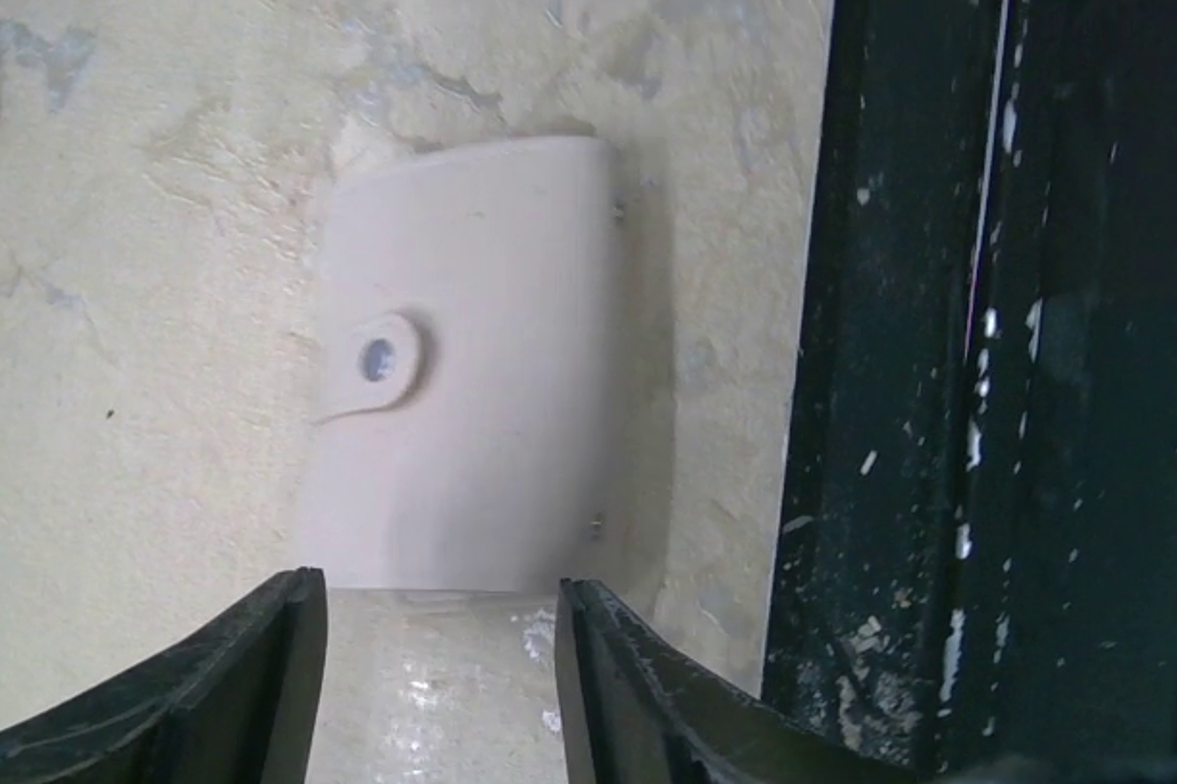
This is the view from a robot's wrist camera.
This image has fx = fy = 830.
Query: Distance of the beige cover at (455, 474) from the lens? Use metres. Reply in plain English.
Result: The z-distance from the camera to the beige cover at (455, 474) is 0.187 m.
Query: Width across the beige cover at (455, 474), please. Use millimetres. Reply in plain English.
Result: The true width of the beige cover at (455, 474) is 71 mm.
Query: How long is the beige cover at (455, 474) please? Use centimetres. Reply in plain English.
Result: The maximum extent of the beige cover at (455, 474) is roughly 10.5 cm.
